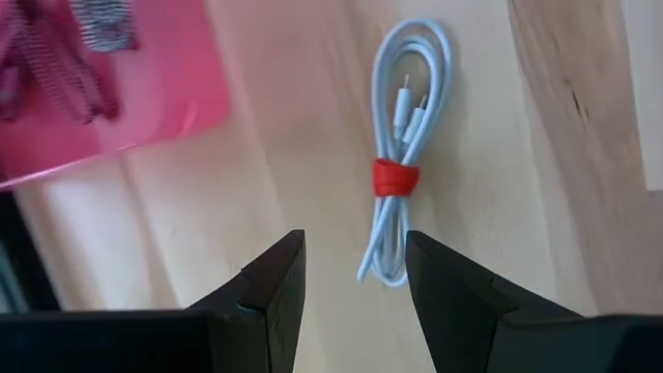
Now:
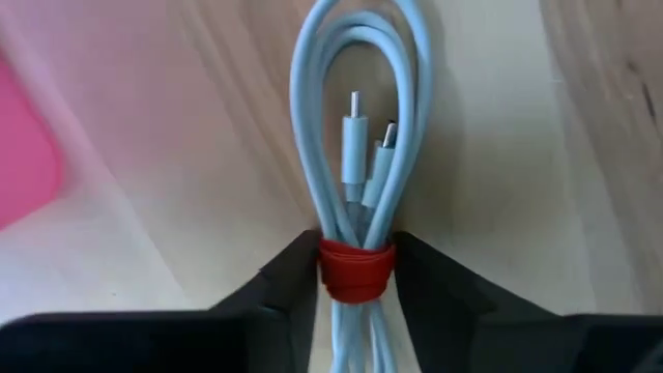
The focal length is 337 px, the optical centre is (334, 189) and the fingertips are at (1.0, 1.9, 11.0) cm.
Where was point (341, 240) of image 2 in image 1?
[388, 159]
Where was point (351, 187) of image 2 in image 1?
[397, 129]
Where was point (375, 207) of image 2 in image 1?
[410, 143]
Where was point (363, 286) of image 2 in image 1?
[397, 184]
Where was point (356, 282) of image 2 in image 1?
[393, 180]
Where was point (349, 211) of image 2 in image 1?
[395, 145]
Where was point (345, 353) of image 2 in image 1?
[380, 229]
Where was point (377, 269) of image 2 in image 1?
[407, 176]
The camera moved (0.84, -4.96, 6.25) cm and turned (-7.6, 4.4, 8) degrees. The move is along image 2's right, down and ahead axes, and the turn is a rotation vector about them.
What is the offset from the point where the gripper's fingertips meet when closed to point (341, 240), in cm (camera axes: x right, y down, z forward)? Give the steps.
In image 1: (388, 159)
Lens distortion: small
With the camera's turn undone = (388, 159) rotated by (7.6, -4.4, -8) degrees = (355, 108)
Disparity in y = 108 − 240 = -132 px
Pixels from centre = 108 − 189 = -81 px
Depth = (focal length × move down − pixels from centre × move ahead) ÷ disparity = (337 × (-4.96) − (-81) × 6.25) ÷ (-132) = (-1671.52 − (-506.25)) ÷ (-132) = -1165.27 ÷ (-132) = 8.8 cm
Right of the camera = (x − centre x) × depth ÷ focal length = (341 − 334) × 8.8 ÷ 337 = 0.2 cm
Down from the camera = (y − centre y) × depth ÷ focal length = (240 − 189) × 8.8 ÷ 337 = 1.3 cm
Offset = (right, down, depth) − fingertips = (0.2, 1.3, 8.8) − (1.0, 1.9, 11.0) = (-0.8, -0.6, -2.2) cm
Would the fingertips close on that exact spot? maybe
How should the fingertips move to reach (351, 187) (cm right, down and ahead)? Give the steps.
In image 1: (397, 129)
Lens distortion: small
With the camera's turn undone = (397, 129) rotated by (7.6, -4.4, -8) degrees = (360, 76)
Disparity in y = 76 − 187 = -111 px
Pixels from centre = 76 − 189 = -113 px
Depth = (focal length × move down − pixels from centre × move ahead) ÷ disparity = (337 × (-4.96) − (-113) × 6.25) ÷ (-111) = (-1671.52 − (-706.25)) ÷ (-111) = -965.27 ÷ (-111) = 8.7 cm
Right of the camera = (x − centre x) × depth ÷ focal length = (351 − 334) × 8.7 ÷ 337 = 0.4 cm
Down from the camera = (y − centre y) × depth ÷ focal length = (187 − 189) × 8.7 ÷ 337 = -0.1 cm
Offset = (right, down, depth) − fingertips = (0.4, -0.1, 8.7) − (1.0, 1.9, 11.0) = (-0.6, -2.0, -2.3) cm
Would the fingertips close on that exact spot? no
